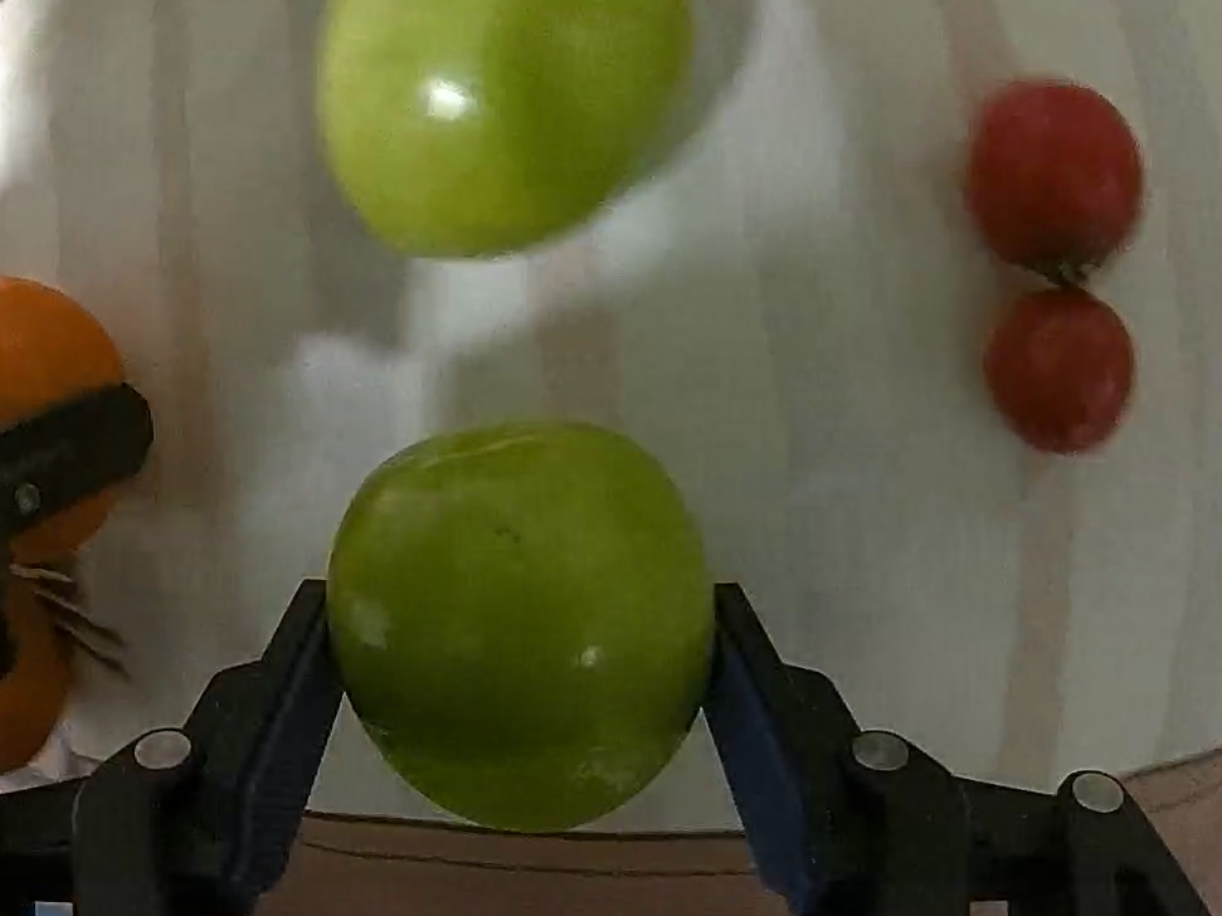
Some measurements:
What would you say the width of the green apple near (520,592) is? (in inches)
1.9

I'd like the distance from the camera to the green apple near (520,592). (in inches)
3.3

